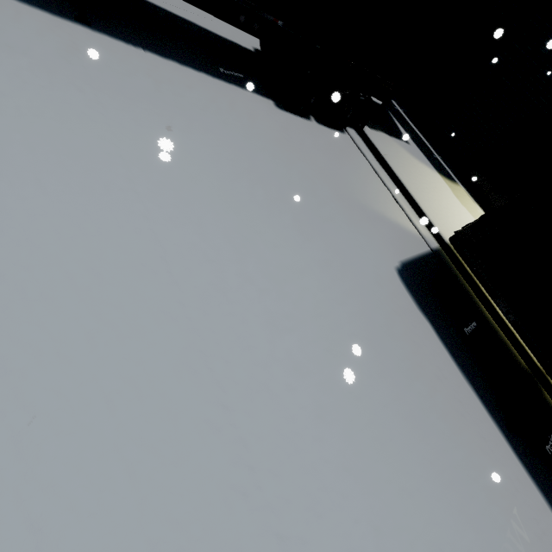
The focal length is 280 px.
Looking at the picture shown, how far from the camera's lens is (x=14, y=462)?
83.0 inches

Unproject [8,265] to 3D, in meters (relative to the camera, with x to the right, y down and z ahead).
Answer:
(-2.61, -0.10, 2.69)

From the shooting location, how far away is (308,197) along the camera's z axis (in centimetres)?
561

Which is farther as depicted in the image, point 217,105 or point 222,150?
point 217,105

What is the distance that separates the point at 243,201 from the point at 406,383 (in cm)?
400

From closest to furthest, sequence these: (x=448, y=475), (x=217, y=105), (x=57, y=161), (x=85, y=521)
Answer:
1. (x=85, y=521)
2. (x=57, y=161)
3. (x=448, y=475)
4. (x=217, y=105)

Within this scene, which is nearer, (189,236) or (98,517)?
(98,517)

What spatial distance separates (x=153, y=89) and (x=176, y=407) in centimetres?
530

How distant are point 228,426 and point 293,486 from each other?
3.10 feet

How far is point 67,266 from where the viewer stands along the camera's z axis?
292cm

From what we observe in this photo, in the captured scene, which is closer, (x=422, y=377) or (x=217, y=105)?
(x=422, y=377)

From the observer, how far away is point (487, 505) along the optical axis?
4.04 metres

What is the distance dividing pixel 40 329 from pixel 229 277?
80.8 inches

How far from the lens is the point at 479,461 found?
173 inches

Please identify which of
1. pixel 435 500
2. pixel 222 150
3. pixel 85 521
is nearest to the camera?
pixel 85 521

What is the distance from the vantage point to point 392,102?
11102 millimetres

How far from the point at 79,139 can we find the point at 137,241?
1.73 meters

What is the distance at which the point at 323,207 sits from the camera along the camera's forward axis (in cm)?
571

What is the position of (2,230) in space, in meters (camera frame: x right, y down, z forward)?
(-2.79, -0.46, 2.81)

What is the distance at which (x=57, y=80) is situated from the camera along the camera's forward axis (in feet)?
13.3

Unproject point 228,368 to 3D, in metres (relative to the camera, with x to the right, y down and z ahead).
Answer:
(-0.56, 1.08, 3.21)

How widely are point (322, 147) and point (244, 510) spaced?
7100 mm

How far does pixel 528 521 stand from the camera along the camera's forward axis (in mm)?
4266
